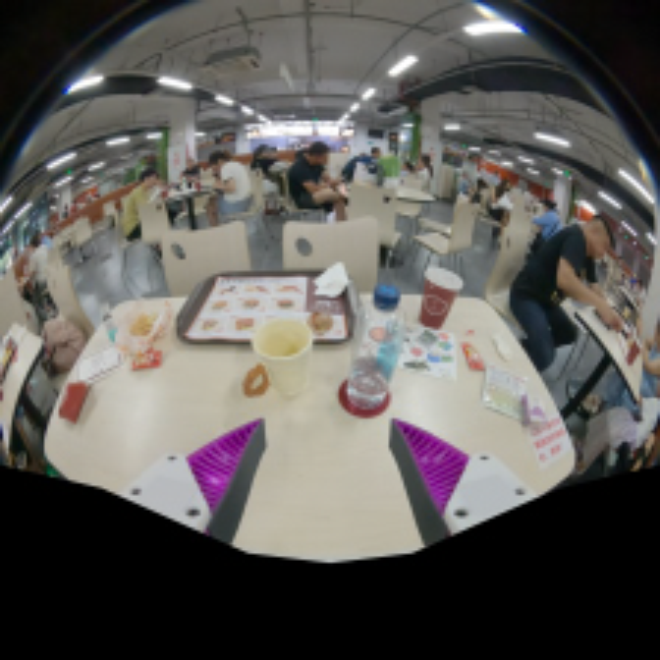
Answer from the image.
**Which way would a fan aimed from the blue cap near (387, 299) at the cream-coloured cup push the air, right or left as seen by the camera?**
left

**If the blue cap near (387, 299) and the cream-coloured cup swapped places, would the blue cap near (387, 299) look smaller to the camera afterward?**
yes

